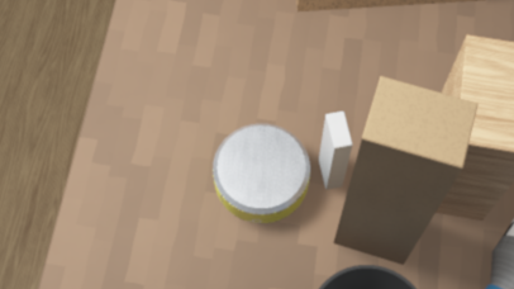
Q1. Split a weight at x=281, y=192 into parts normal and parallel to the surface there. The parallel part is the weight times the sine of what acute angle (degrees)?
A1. 0

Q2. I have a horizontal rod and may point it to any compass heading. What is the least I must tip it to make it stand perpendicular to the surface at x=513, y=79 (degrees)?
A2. 90

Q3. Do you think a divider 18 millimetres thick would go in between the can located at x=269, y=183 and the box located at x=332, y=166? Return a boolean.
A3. False

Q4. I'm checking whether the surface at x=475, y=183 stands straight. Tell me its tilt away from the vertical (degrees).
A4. 0

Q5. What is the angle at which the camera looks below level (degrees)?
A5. 67

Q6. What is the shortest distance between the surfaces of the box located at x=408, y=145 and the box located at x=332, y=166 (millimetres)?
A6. 10

